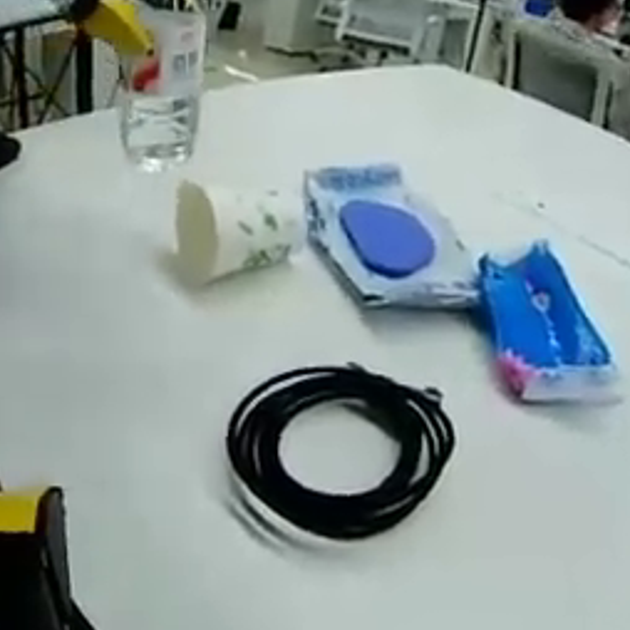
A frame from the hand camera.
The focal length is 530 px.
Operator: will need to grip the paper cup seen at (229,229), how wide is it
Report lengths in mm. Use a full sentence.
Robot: The span of the paper cup seen at (229,229) from edge to edge is 58 mm.
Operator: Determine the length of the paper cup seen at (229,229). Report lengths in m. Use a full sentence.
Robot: The actual length of the paper cup seen at (229,229) is close to 0.095 m.
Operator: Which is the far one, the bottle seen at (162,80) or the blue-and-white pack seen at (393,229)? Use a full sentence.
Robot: Checking the bottle seen at (162,80) against the blue-and-white pack seen at (393,229), the farther from the camera turns out to be the blue-and-white pack.
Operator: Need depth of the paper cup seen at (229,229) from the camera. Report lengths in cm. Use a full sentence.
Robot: Relative to the camera, the paper cup seen at (229,229) sits at a depth of 35.3 cm.
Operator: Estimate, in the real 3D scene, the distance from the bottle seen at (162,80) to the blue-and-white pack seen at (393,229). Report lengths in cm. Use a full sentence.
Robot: Measured in 3D, the distance from the bottle seen at (162,80) to the blue-and-white pack seen at (393,229) is 24.0 cm.
